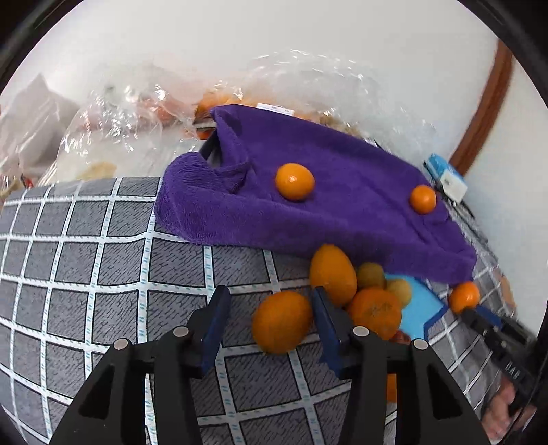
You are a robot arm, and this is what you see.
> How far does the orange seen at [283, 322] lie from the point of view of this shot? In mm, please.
Close to 98 millimeters.
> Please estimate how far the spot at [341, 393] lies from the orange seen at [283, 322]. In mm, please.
They're about 66 millimeters apart.
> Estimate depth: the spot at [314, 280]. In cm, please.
I'd estimate 12.5 centimeters.
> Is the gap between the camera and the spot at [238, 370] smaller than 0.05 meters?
No
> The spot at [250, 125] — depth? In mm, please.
I'd say 252 millimeters.
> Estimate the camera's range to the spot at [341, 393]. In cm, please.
Approximately 9.8 centimeters.
